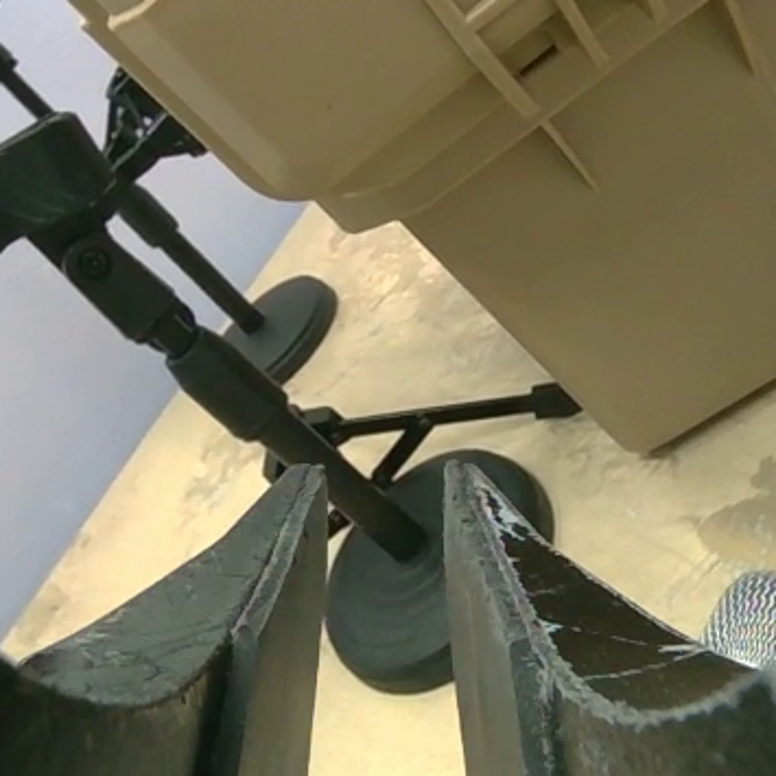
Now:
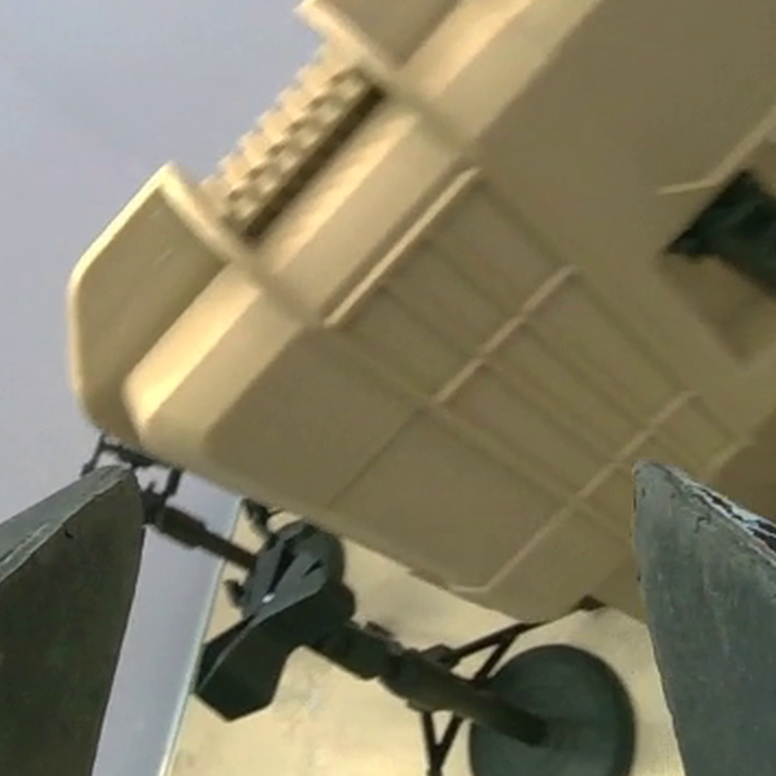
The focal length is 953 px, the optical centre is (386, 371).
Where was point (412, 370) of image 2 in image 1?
out of view
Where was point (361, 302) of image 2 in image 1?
out of view
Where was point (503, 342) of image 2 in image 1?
out of view
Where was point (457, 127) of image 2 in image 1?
out of view
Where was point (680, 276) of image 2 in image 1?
out of view
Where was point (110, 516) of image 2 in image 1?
on the gripper
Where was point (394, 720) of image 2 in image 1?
hidden
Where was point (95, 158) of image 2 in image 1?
out of view
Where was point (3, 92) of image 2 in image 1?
out of view
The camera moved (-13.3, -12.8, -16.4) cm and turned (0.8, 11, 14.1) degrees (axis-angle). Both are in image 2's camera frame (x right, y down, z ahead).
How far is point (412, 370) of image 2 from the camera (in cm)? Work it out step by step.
Same point in image 1: out of view, so can't triangulate
Estimated depth ≈ 25.7 cm
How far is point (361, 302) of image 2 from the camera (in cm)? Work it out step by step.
Same point in image 1: out of view, so can't triangulate
Estimated depth ≈ 23.4 cm
